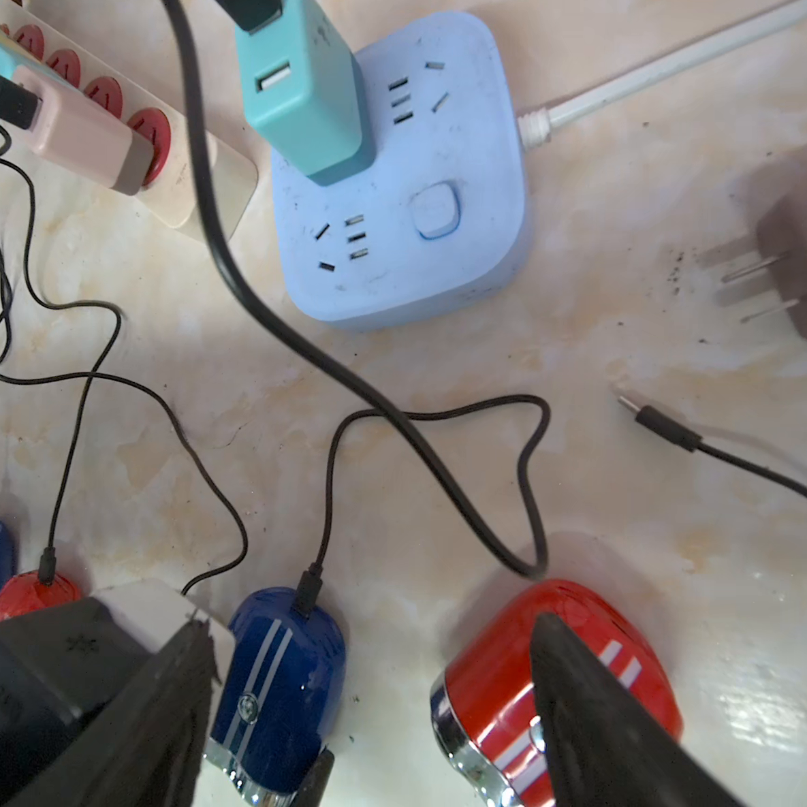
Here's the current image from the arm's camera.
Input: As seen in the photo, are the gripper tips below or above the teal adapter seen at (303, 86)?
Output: Below
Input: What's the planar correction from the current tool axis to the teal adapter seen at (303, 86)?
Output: Left 2.1 centimeters / up 10.1 centimeters
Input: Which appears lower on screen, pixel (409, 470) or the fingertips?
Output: The fingertips
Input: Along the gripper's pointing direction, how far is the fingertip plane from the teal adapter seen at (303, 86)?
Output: ~9.4 centimeters
